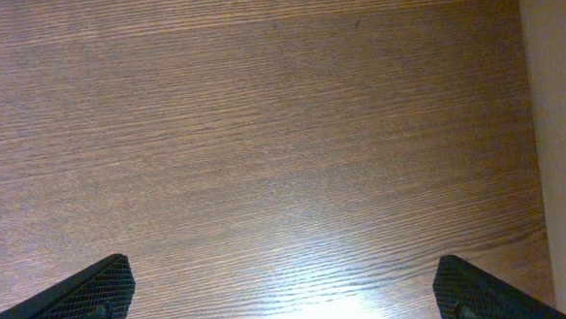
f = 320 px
Operator: Measure the spot at (44, 15) to the spot at (331, 157), straight line. [inches] Digits only.
Robot: 10.7
Operator: Depth reading at the spot at (52, 260) (inches)? Digits only.
Robot: 10.2
Operator: Depth to the spot at (339, 75), please. [inches] Digits only.
Robot: 11.8
Operator: how far away is the spot at (2, 119) from the camera in this shot
[inches] Digits only.
Robot: 9.8
Operator: Tell me the distance between the camera and the spot at (331, 157). [inches] Digits only.
Robot: 11.9
